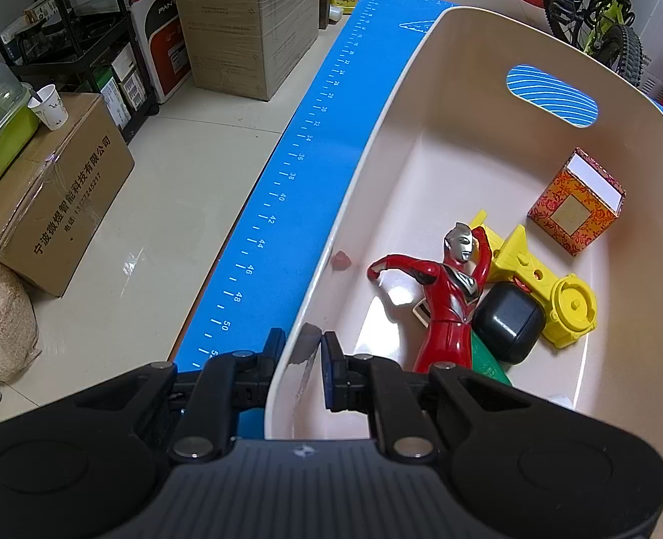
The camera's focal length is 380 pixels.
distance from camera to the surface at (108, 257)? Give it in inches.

The surface at (108, 257) sits about 27.9 inches away.

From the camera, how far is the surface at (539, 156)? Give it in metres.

Roughly 0.273 metres from the viewpoint.

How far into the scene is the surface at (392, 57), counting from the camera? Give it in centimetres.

That's 34.4 centimetres.

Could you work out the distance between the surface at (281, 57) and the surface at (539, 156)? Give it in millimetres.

Just about 822 millimetres.

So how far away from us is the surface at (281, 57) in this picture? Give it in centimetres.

87.4 centimetres or so.

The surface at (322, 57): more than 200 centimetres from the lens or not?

nope

